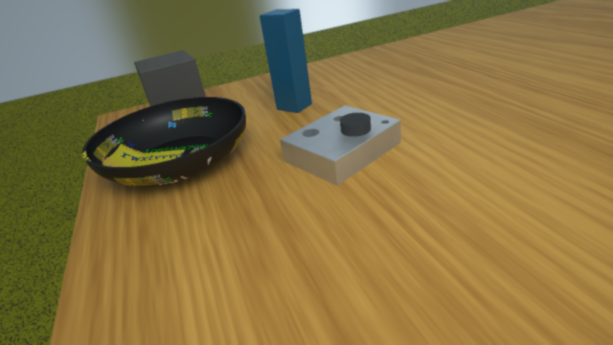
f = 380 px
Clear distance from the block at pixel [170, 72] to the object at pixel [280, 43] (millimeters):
90
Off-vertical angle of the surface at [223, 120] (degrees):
43
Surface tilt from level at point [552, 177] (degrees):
0
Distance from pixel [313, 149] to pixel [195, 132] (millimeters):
150
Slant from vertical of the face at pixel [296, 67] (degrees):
1
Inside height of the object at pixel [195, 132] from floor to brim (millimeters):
31
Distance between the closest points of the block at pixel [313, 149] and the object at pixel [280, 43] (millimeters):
65
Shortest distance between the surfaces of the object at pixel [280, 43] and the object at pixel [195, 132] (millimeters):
60
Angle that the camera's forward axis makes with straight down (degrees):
58
